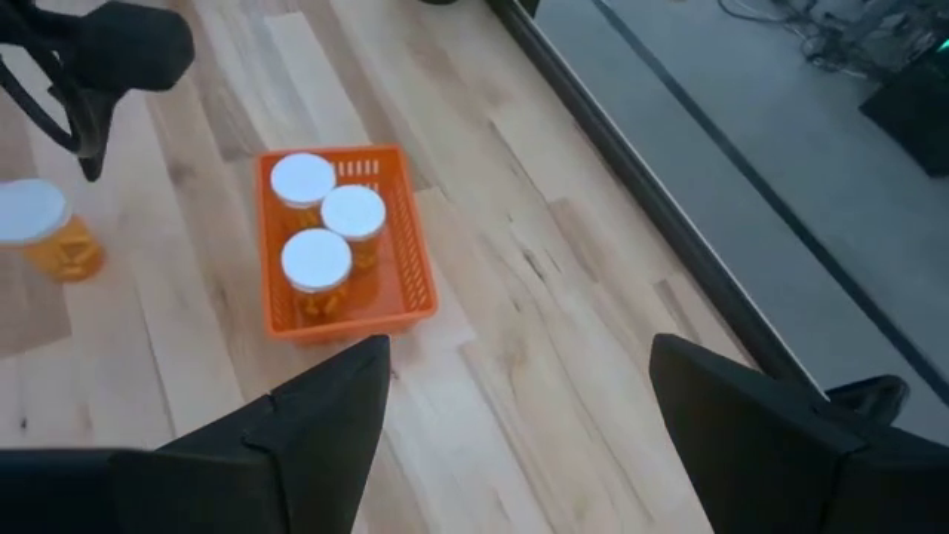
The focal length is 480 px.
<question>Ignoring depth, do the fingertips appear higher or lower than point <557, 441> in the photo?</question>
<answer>Higher</answer>
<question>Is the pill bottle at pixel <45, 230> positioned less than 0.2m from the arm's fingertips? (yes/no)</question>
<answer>No</answer>
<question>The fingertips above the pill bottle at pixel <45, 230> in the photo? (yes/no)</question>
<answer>No</answer>
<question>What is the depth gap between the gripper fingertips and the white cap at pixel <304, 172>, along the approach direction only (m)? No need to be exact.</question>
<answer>About 0.26m</answer>
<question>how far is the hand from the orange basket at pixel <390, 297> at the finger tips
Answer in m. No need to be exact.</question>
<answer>About 0.29m</answer>
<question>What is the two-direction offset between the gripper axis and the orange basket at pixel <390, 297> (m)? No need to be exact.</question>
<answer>Left by 0.08m; down by 0.10m</answer>
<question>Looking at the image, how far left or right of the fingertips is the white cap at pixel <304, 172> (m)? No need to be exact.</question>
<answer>Left by 0.14m</answer>
